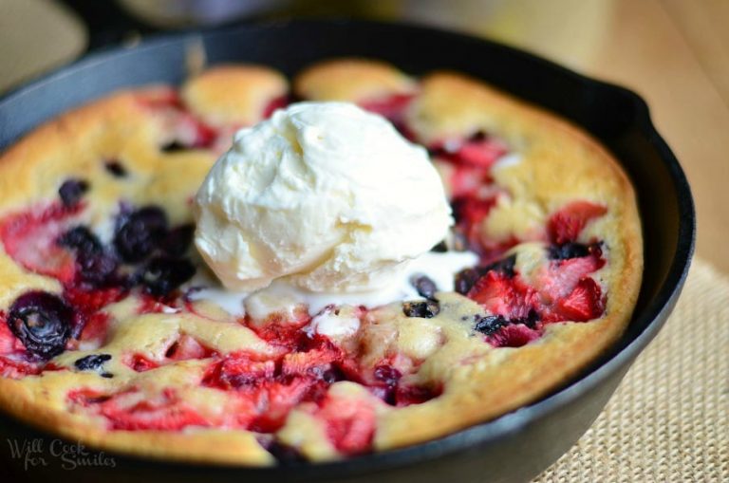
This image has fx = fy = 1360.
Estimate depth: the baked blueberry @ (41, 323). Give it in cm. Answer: 30.6 centimetres
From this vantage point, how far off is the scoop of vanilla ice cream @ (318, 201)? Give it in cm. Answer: 29.8 centimetres
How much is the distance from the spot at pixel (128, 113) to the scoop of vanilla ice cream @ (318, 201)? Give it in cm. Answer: 8.9 centimetres
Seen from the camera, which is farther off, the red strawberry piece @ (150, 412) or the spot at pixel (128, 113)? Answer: the spot at pixel (128, 113)
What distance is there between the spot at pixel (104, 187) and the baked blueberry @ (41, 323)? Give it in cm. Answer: 4.8 centimetres
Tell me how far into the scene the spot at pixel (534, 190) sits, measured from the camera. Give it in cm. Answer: 33.5 centimetres
